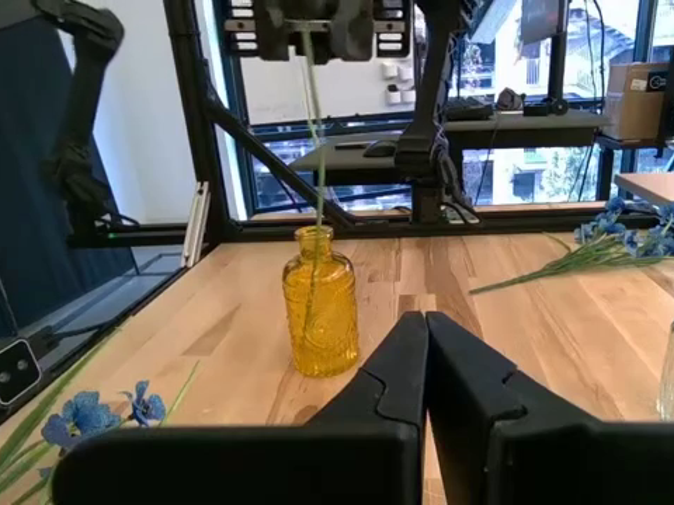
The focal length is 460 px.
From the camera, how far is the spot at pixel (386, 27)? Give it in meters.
0.436 m
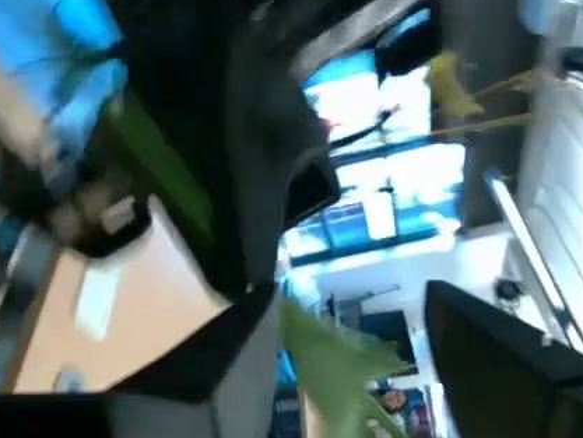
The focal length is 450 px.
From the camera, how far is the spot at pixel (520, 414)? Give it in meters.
0.064 m
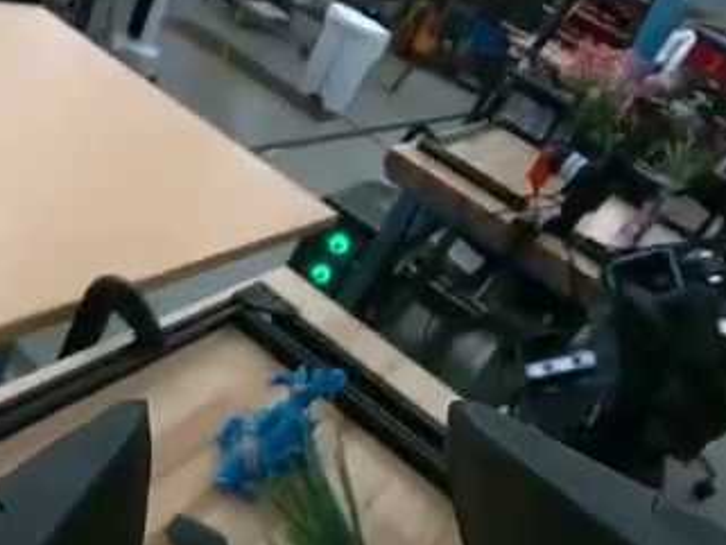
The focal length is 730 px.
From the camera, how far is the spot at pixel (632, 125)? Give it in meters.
1.924 m
